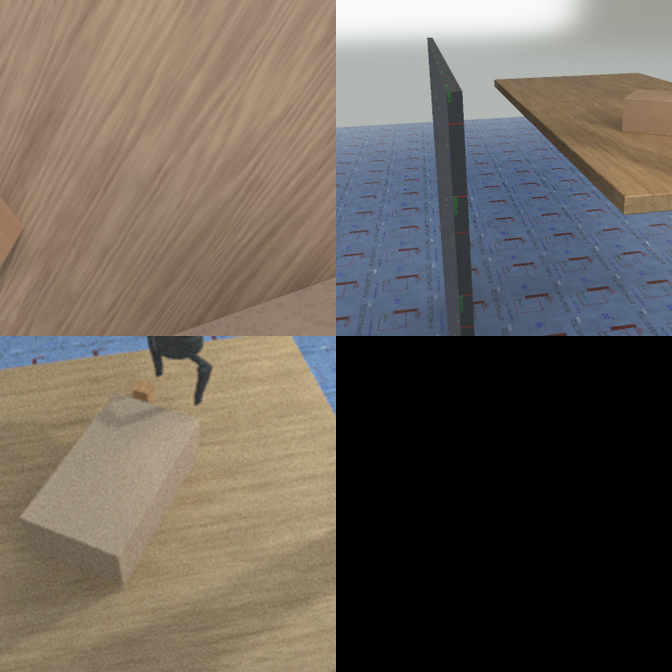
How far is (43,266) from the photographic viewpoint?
15.9 cm

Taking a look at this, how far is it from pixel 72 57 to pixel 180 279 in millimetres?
85

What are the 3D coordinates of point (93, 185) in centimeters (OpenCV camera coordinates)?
(-2.4, 0.6, 14.6)

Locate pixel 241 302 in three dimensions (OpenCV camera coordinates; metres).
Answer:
(0.027, 0.050, 0.165)

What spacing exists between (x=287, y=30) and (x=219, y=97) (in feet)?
0.09

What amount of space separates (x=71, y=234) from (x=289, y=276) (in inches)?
3.11

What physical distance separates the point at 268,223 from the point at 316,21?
66mm

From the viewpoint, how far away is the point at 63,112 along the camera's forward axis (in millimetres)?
136

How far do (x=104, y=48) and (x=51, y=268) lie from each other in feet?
0.26

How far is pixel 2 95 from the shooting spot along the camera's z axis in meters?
0.13

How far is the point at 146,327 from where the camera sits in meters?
0.17

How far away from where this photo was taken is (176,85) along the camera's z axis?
5.22 inches

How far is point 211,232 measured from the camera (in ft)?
0.50

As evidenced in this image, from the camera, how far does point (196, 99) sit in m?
0.13

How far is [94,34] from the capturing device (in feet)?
0.42

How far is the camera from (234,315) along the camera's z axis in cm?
16.5

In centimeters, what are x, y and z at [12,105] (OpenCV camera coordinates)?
(-4.7, -1.9, 13.5)
